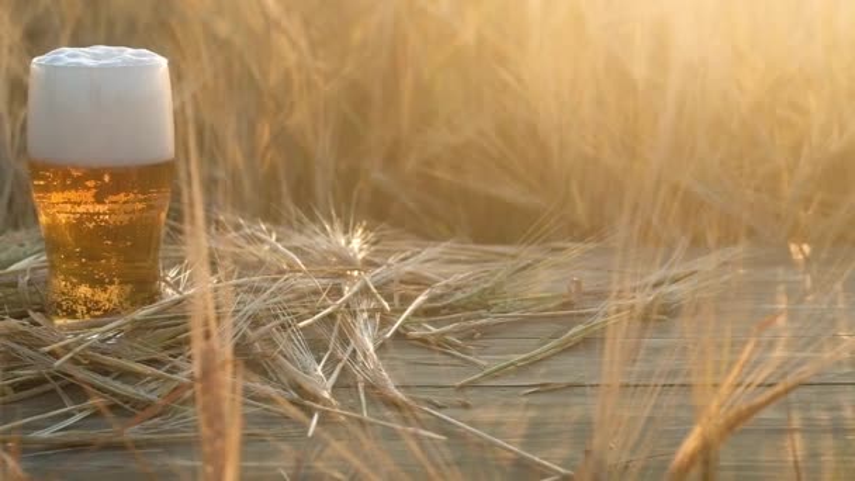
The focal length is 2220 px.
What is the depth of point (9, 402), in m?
1.147
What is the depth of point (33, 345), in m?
1.198
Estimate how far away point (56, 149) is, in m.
1.254
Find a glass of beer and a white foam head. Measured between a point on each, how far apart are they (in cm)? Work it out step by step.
Glass of beer: pixel (100, 175), depth ≈ 125.8 cm
White foam head: pixel (100, 107), depth ≈ 125.2 cm
Difference across the image ≈ 3.8 cm
Depth difference = 125.8 - 125.2 = 0.6 cm
Distance = √(difference across the image² + depth difference²) = √(3.8² + 0.6²) = 3.8 cm
